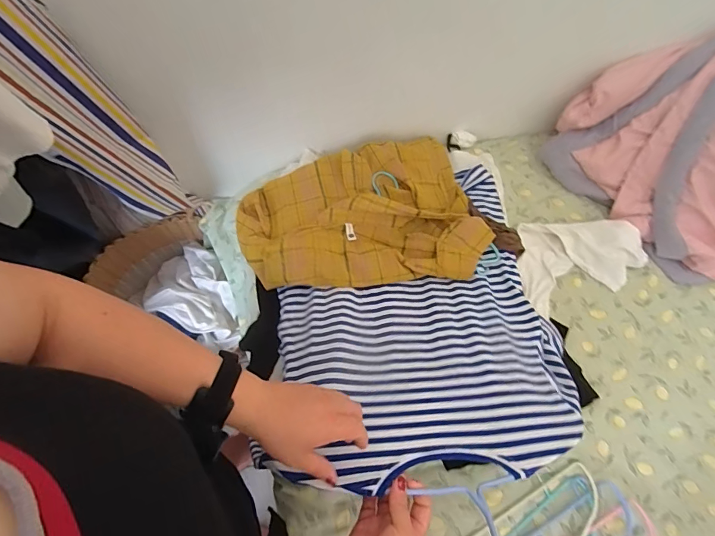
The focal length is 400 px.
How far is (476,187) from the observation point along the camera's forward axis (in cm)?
86.3

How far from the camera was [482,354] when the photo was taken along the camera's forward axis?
2.055ft

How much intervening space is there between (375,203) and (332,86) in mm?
295

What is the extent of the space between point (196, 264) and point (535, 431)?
2.800 ft

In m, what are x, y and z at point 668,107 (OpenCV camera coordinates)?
(0.617, -0.317, 0.795)

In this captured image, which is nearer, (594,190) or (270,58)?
(270,58)

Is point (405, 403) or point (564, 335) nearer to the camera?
point (405, 403)

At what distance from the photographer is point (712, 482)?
2.190 ft

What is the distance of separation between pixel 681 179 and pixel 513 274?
374mm

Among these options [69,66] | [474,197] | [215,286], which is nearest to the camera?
[69,66]

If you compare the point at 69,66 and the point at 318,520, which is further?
the point at 318,520

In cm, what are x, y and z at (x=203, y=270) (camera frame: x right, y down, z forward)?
(-39.2, 0.6, 102.0)

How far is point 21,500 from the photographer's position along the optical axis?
15.7cm

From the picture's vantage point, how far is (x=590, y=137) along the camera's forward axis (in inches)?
34.03

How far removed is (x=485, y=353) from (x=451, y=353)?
0.175 ft

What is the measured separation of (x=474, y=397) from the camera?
0.564 metres

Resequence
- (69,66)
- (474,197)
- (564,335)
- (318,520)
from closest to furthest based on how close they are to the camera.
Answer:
(69,66) → (318,520) → (564,335) → (474,197)

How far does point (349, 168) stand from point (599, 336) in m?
0.583

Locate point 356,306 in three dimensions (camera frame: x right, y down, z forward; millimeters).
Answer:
(-3, 66, 696)

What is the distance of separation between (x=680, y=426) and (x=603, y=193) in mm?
466

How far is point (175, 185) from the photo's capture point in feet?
2.678

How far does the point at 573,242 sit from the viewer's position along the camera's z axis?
0.821 metres

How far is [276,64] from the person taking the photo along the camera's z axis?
80.1 cm
